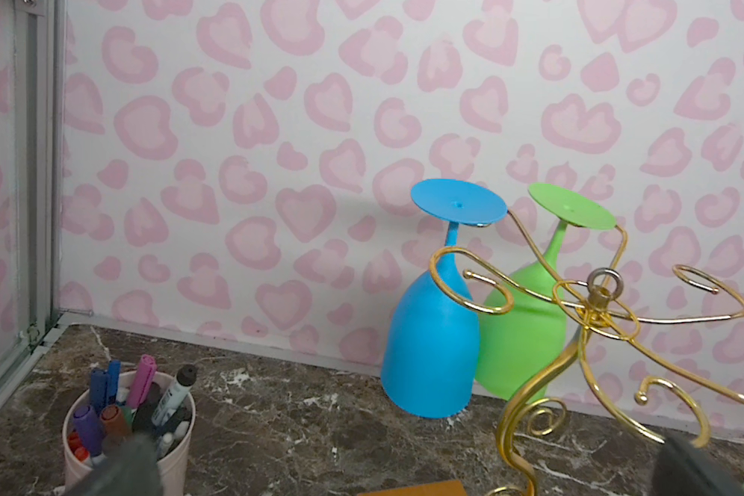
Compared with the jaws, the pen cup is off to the left.
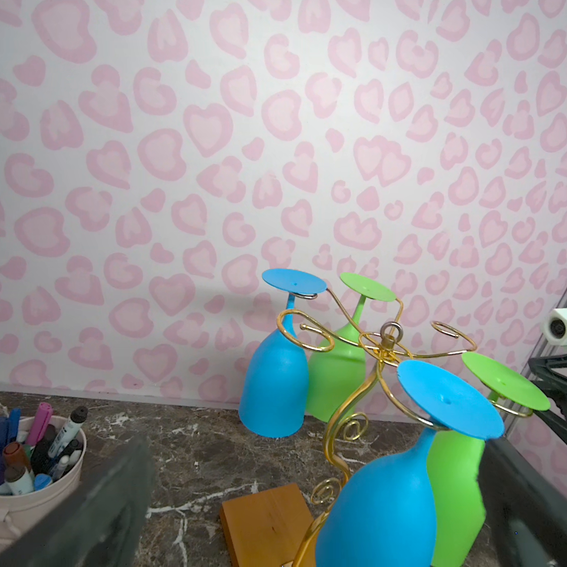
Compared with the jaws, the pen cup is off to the left.
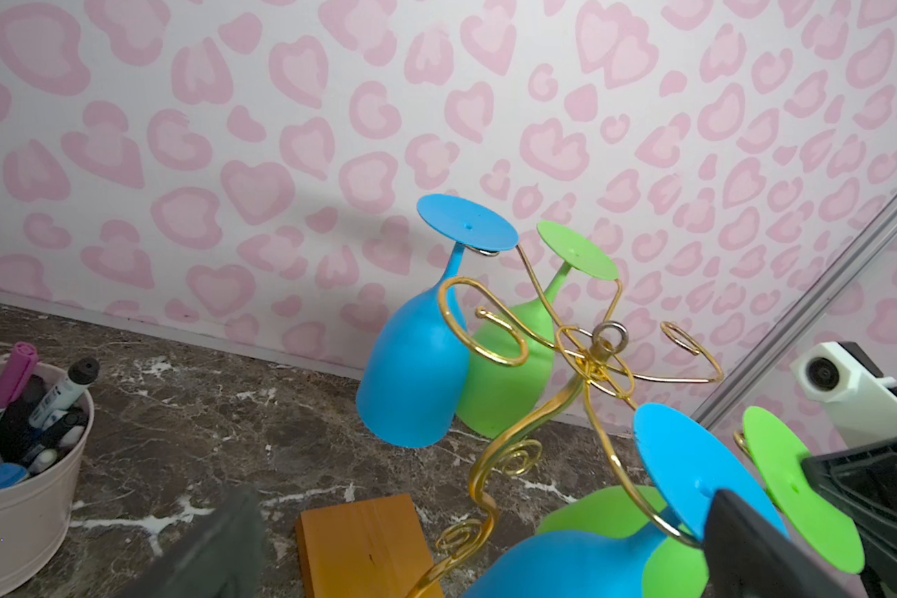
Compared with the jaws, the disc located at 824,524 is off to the right.
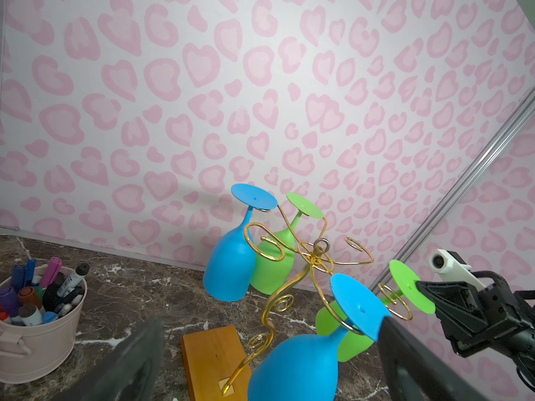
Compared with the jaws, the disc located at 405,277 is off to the right.
